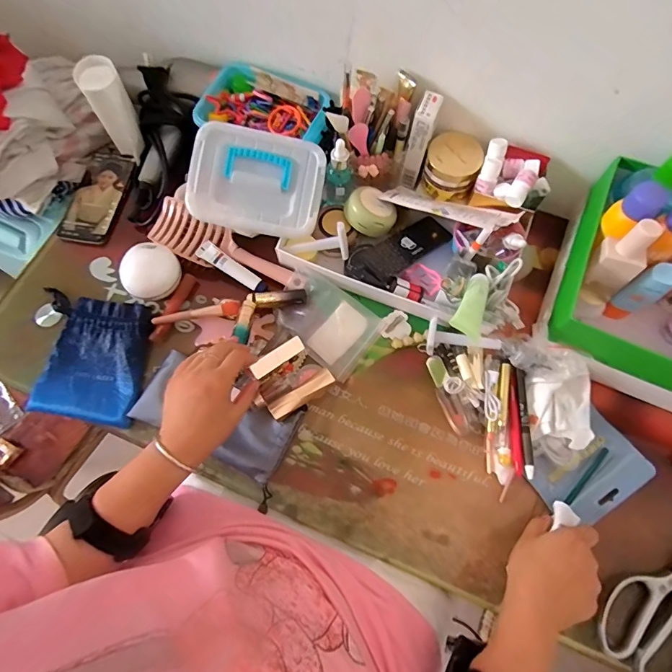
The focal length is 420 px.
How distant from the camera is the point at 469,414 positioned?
1.690 ft

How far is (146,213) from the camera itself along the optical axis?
606mm

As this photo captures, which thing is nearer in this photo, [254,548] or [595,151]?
[254,548]

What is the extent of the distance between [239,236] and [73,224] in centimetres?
24.2

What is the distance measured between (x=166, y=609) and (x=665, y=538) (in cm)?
52.1

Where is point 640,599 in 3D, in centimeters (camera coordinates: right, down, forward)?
(32.4, 28.0, 44.6)

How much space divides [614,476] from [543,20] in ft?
1.709

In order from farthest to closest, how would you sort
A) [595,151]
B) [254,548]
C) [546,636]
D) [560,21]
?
[595,151]
[560,21]
[254,548]
[546,636]

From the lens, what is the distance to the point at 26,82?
60.3 centimetres

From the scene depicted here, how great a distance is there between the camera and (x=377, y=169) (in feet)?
1.883

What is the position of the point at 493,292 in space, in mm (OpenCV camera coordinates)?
(183, -51, 487)

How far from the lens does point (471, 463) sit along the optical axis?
0.504m

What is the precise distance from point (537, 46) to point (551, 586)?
0.568 m

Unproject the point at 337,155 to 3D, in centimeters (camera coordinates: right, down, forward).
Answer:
(0.1, -22.8, 52.9)

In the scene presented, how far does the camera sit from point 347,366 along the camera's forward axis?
21.09 inches

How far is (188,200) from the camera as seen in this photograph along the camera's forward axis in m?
0.538

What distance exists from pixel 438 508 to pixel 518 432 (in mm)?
128

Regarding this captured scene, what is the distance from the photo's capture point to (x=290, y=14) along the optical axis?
0.512 metres

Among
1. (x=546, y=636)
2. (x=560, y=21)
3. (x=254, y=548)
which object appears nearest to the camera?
(x=546, y=636)

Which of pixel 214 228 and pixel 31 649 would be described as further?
pixel 214 228

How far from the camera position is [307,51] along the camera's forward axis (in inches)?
21.85

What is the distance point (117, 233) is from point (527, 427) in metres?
0.612
